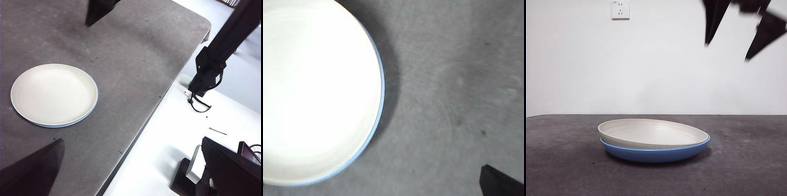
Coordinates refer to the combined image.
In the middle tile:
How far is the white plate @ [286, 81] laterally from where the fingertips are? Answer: Left 9.2 cm
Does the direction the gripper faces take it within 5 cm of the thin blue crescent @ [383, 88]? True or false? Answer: True
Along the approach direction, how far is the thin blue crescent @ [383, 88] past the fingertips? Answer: About 17.4 cm
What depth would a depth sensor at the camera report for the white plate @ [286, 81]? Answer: About 32.4 cm
